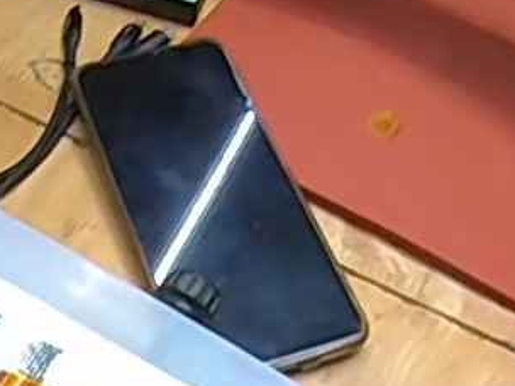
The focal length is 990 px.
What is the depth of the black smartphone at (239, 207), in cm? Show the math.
Edge pixels: (133, 53), (291, 371)
Physical size across the line of sight ≈ 15.4 cm
Apparent size = √((291 - 133)² + (371 - 53)²) = 355 px
Depth = focal length × physical size / apparent size = 990 × 15.4 / 355 = 42.9 cm
